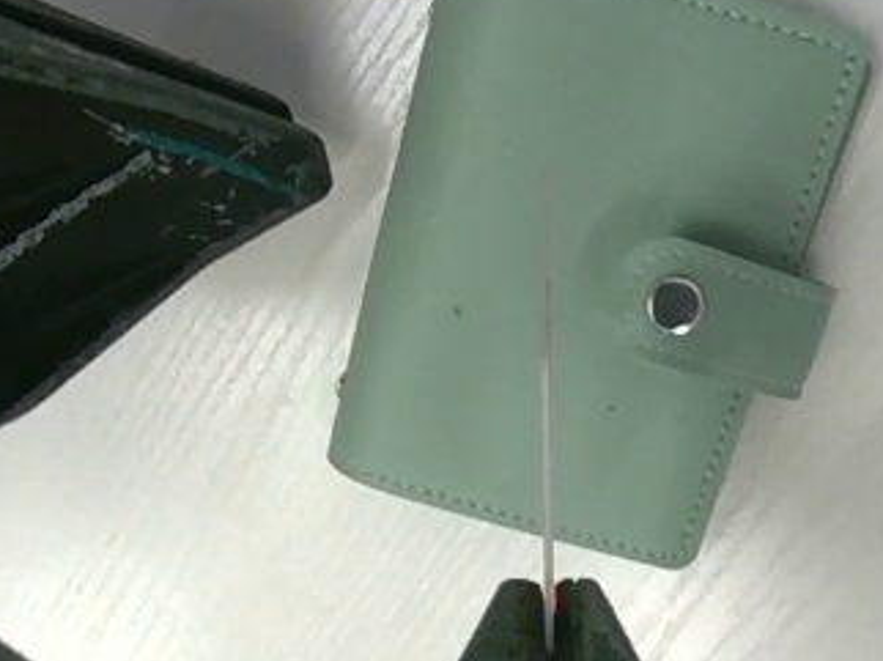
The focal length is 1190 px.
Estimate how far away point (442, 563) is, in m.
0.25
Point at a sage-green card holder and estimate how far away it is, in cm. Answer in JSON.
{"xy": [637, 100], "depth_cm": 20.4}
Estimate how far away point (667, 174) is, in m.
0.21
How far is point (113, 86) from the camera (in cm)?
17.6
